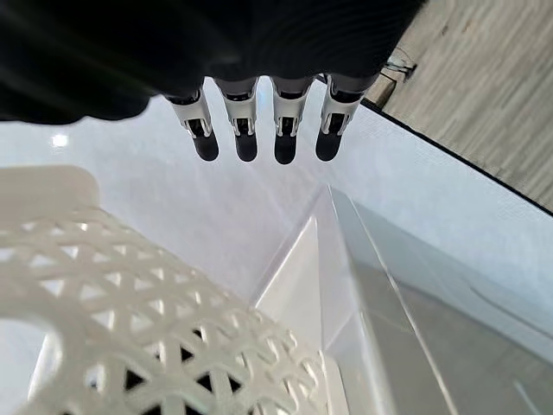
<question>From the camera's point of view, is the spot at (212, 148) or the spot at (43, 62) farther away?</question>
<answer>the spot at (212, 148)</answer>
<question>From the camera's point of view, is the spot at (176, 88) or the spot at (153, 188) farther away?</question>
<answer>the spot at (153, 188)</answer>
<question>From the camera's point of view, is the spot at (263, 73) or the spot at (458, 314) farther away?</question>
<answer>the spot at (458, 314)</answer>
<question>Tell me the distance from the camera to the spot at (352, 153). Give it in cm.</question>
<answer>42.9 cm</answer>
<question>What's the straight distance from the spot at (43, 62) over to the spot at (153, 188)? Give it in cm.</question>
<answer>49.1 cm</answer>
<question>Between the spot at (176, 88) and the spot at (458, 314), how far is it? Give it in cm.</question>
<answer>14.6 cm</answer>
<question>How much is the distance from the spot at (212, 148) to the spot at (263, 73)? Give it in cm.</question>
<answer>15.9 cm</answer>
